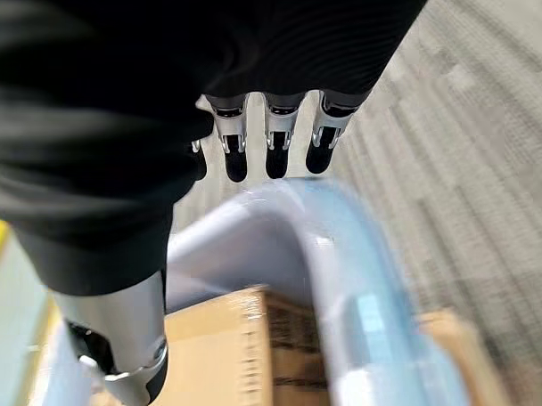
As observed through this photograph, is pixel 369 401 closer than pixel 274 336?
Yes

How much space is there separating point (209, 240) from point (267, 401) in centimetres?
7.9

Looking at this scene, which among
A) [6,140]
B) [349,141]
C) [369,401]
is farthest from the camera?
[349,141]

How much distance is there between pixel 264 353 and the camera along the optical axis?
0.438 ft

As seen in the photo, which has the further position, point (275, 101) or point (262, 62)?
point (275, 101)

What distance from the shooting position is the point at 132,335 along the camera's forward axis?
6.4 cm

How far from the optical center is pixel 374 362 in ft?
0.228

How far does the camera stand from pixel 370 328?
7.4 cm

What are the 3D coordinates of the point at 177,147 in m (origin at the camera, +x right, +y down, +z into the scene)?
(-0.018, -0.011, 0.054)

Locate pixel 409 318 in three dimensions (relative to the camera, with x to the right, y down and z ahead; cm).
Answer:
(4.1, 3.4, 8.3)

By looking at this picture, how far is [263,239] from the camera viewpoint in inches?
5.08

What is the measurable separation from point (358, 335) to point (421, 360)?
20 millimetres

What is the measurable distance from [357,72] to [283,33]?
2.6cm

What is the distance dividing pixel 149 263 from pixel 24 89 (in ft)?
0.119

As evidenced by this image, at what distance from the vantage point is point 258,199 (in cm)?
11.2

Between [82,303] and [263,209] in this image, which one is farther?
[263,209]

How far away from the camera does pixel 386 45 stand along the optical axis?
72 mm

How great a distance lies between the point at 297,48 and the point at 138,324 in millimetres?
75

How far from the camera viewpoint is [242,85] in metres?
0.085

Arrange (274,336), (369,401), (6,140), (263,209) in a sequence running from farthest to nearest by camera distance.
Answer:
(274,336)
(263,209)
(369,401)
(6,140)

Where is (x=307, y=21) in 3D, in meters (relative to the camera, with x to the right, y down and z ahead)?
(0.008, -0.038, 0.062)

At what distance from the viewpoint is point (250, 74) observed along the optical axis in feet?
0.258
